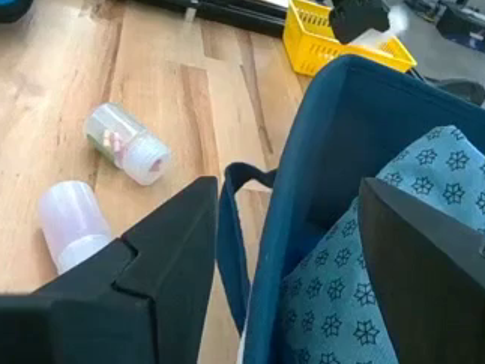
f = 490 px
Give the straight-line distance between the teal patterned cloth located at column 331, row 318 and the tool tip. around 14.8 centimetres
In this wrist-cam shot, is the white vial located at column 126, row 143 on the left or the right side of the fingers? left
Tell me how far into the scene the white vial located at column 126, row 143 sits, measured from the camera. around 34.0 centimetres
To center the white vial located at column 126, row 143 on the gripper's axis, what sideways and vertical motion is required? 9.8 centimetres to the left, 8.4 centimetres down
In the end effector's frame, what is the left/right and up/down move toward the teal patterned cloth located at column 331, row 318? 2.7 centimetres to the right, 11.7 centimetres down
